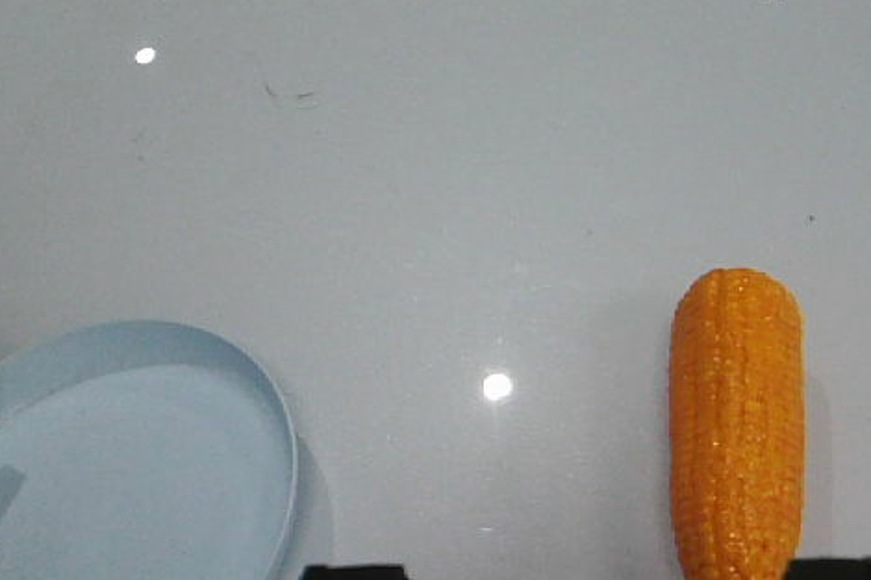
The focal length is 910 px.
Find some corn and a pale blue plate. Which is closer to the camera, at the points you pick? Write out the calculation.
Corn: at (738, 423), depth ≈ 31.3 cm
Pale blue plate: at (141, 438), depth ≈ 39.4 cm
Compare the depths: 31.3 < 39.4
Closer: corn
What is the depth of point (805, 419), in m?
0.356
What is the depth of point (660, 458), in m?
0.357
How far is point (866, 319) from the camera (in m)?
0.375
